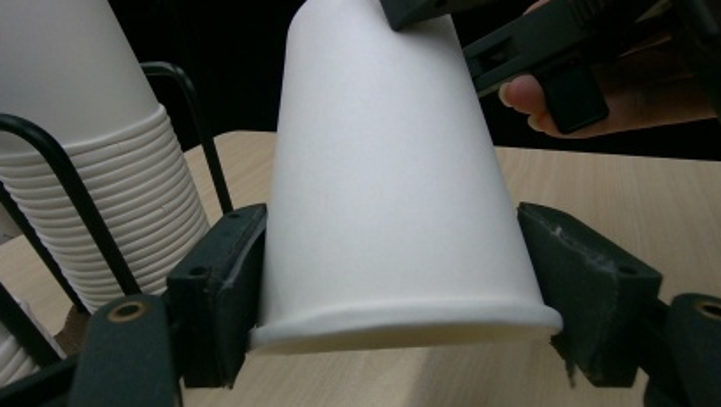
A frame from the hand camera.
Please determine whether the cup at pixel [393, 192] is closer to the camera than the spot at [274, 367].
Yes.
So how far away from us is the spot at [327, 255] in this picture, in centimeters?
The spot at [327, 255] sits about 6.5 centimeters away.
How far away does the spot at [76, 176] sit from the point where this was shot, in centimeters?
Maybe 14.2 centimeters.
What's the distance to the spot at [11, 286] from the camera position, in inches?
Close to 10.3 inches.
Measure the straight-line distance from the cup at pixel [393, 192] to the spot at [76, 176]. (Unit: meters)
Somewhere around 0.136 meters.
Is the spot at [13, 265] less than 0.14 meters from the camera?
No.
